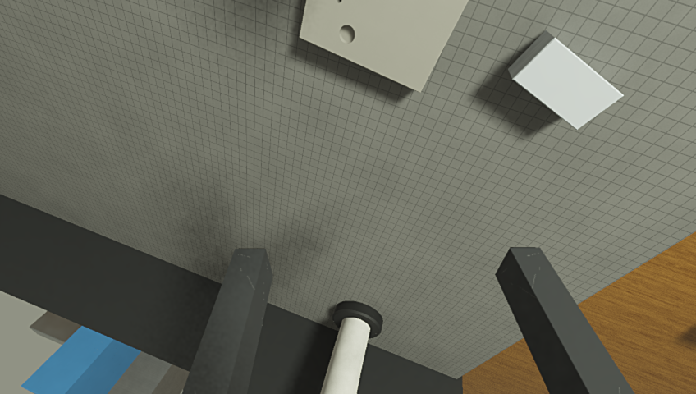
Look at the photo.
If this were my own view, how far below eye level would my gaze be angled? 48 deg.
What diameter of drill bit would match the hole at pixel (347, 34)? 1.3 cm.
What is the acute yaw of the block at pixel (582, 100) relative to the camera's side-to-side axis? 30 deg.
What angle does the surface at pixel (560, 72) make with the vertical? 90 deg.
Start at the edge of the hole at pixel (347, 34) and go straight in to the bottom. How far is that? 0.5 cm.
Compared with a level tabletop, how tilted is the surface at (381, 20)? 0 deg.
